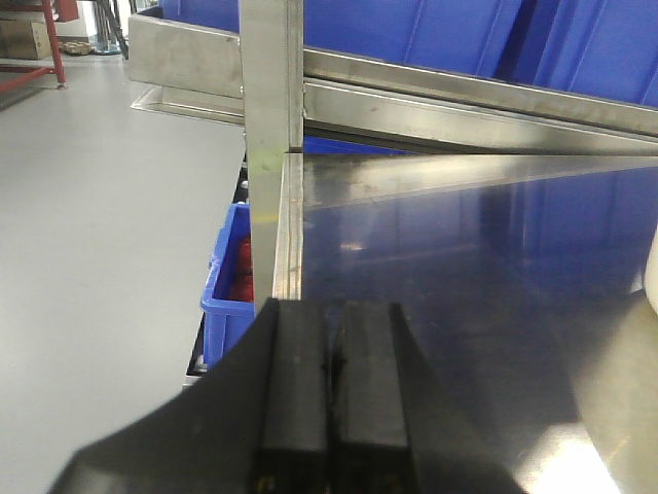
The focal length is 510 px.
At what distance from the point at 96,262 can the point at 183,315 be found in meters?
0.393

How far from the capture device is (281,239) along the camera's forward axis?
1.304 ft

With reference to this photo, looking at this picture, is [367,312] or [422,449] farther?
[367,312]

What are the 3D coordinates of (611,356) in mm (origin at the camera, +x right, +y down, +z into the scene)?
(165, 74, 286)

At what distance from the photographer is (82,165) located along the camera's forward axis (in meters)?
2.194

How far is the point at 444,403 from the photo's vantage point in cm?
8.1

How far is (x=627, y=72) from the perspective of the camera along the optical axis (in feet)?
2.020

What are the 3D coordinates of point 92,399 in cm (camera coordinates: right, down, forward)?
(-49.3, 38.9, 113.3)

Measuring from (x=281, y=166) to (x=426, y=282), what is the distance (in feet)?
0.881

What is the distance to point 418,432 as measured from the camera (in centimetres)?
7.3

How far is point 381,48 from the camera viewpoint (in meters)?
0.647

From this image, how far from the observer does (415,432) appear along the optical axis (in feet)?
0.241

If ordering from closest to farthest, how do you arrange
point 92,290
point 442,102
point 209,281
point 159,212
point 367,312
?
point 367,312, point 442,102, point 209,281, point 92,290, point 159,212

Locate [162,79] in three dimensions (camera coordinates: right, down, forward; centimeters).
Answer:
(-16.9, -15.9, 56.8)

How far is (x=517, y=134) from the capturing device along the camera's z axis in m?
0.590

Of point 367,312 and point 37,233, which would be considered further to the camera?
point 37,233

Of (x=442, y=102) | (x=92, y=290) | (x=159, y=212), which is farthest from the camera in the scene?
(x=159, y=212)

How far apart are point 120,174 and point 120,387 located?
1.193m

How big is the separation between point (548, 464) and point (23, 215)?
80.46 inches

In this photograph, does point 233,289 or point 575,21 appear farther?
point 233,289

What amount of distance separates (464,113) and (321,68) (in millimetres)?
168

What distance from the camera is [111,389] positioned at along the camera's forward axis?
115.8 centimetres

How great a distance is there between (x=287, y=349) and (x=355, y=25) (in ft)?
1.977
